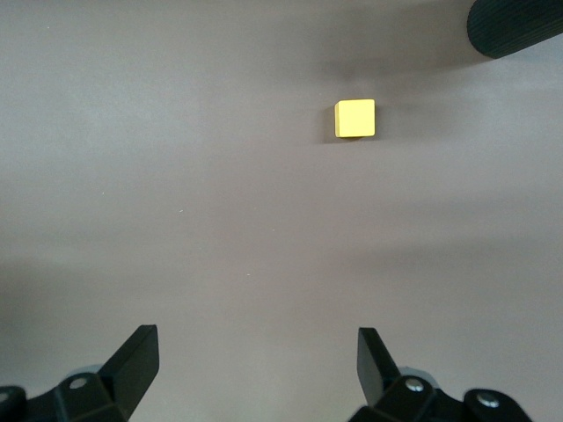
(1) Does the yellow block measure less than 130mm from side to side? (yes/no)
Solution: Yes
(2) From this vantage point, how far off is the yellow block? Report lengths in mm.
Solution: 467mm
